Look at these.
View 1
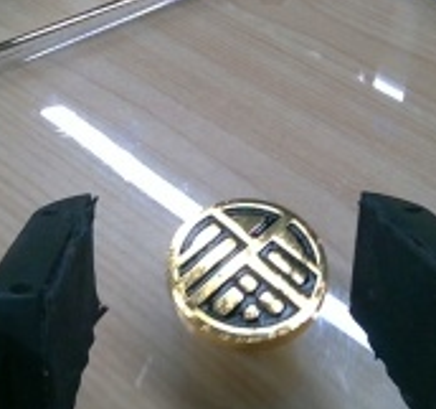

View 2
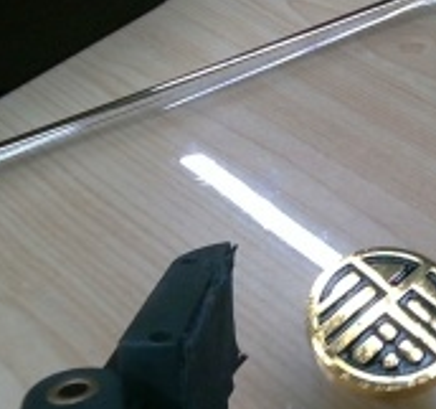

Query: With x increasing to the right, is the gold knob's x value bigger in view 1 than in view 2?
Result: No
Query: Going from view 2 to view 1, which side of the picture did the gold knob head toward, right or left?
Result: Left
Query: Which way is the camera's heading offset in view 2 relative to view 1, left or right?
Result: Left
